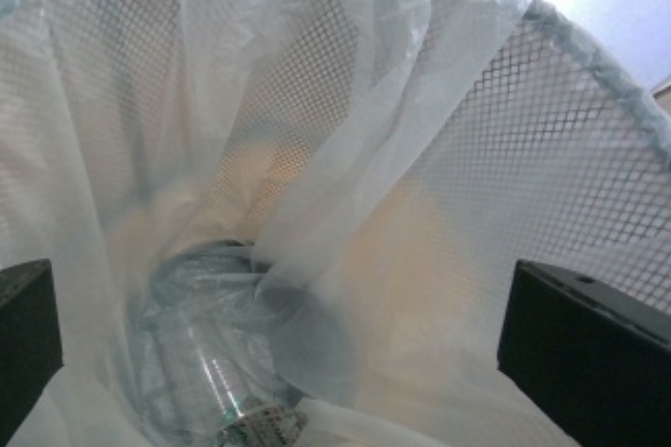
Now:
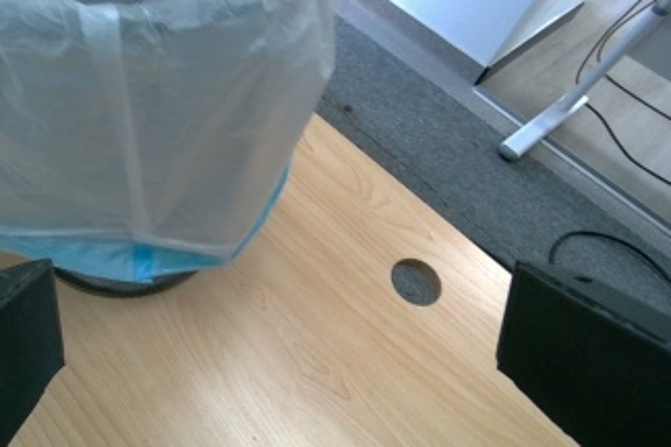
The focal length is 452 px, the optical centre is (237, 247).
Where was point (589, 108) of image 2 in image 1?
out of view
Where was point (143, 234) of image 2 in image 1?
out of view
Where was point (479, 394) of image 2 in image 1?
out of view
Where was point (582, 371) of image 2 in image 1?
on the gripper
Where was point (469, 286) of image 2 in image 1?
out of view
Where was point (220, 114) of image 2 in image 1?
out of view
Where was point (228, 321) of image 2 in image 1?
out of view
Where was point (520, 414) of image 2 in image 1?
out of view
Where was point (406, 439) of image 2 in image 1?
out of view
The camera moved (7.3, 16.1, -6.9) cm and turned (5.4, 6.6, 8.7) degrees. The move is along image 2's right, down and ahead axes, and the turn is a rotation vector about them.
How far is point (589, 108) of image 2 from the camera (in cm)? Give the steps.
Match in image 1: out of view, so can't triangulate
Depth by eye: about 154.9 cm
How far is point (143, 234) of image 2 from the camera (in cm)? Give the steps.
Match in image 1: out of view, so can't triangulate
Depth by eye: about 25.1 cm
